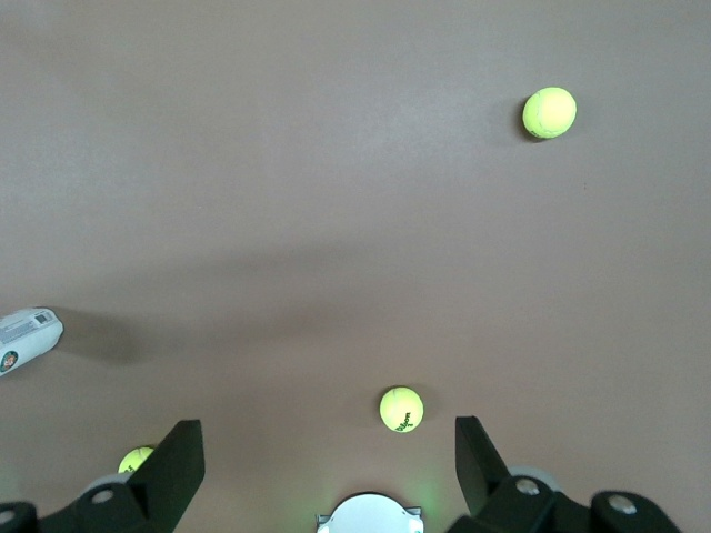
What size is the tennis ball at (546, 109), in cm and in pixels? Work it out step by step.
Real span ≈ 6.7 cm
Opposite edges: (532, 95), (567, 130)
Span in pixels = √((567 - 532)² + (130 - 95)²) = 49 px
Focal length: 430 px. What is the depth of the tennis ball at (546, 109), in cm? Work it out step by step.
Distance = focal length × real span / span in pixels = 430 × 6.7 / 49 = 58.8 cm
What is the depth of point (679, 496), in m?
0.744
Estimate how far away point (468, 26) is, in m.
0.589
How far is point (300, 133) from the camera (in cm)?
62.4
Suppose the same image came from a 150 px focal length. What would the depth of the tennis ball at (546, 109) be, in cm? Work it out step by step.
Distance = focal length × real span / span in pixels = 150 × 6.7 / 49 = 20.5 cm
